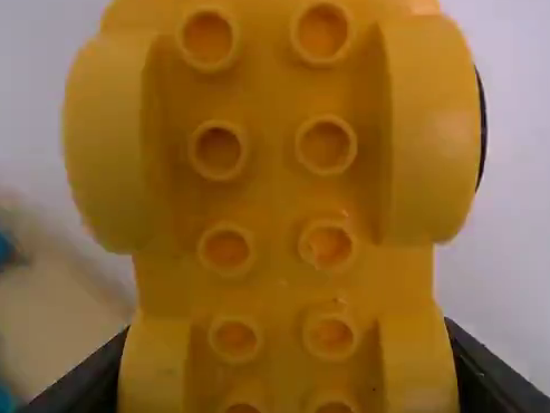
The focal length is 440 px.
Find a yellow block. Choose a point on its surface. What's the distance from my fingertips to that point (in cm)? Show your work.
Where the fingertips would meet: at (290, 343), depth ≈ 9.5 cm
Yellow block: at (276, 169), depth ≈ 7.0 cm
Forward = object depth − fingertip depth = 7.0 − 9.5 = -2.5 cm
Right of the fingertips ≈ -0.2 cm
Down from the fingertips ≈ -3.7 cm
Distance = √(forward² + right² + down²) = √((-2.5)² + (-0.2)² + (-3.7)²) = 4.5 cm
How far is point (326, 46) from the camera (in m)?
0.067
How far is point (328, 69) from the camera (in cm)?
6.7
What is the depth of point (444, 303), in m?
0.202
